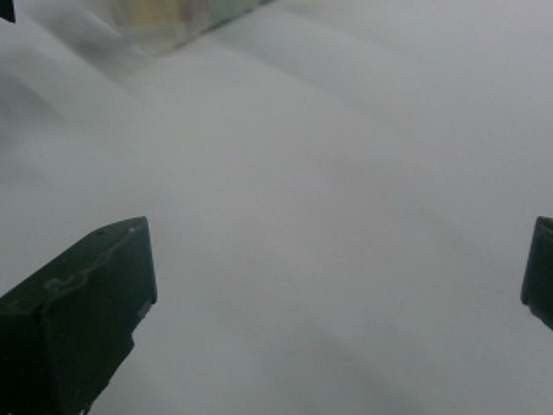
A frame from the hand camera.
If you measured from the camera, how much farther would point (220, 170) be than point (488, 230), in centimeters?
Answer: 4.0 cm
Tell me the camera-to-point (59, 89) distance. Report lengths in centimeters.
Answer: 29.2 cm
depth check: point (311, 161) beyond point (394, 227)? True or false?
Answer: true
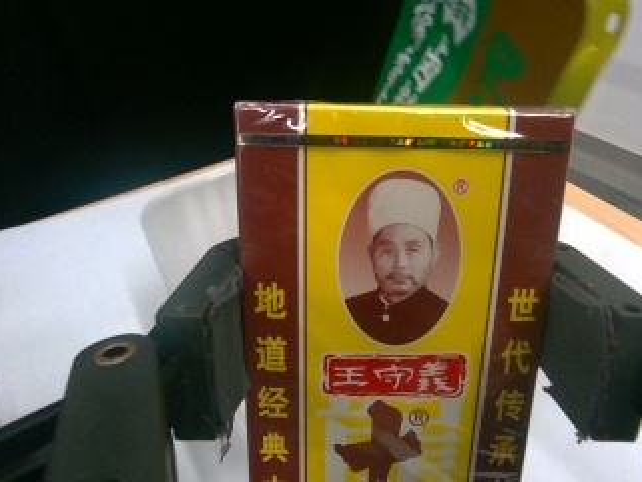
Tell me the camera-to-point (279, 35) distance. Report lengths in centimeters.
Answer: 123.8 cm
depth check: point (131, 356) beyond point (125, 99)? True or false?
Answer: false
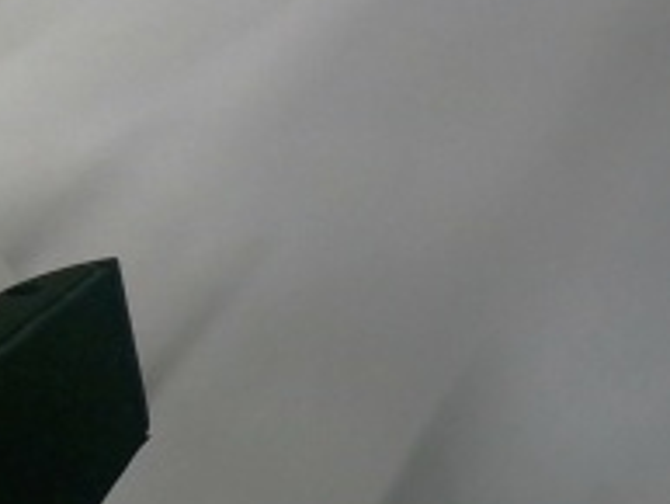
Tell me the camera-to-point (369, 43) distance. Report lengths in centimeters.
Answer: 22.3 cm
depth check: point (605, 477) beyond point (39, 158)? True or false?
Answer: false
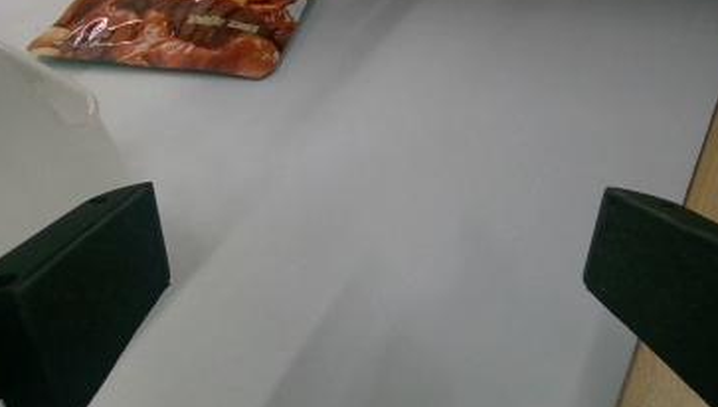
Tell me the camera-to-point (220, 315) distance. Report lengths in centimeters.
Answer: 14.9 cm
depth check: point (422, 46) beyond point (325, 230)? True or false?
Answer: true
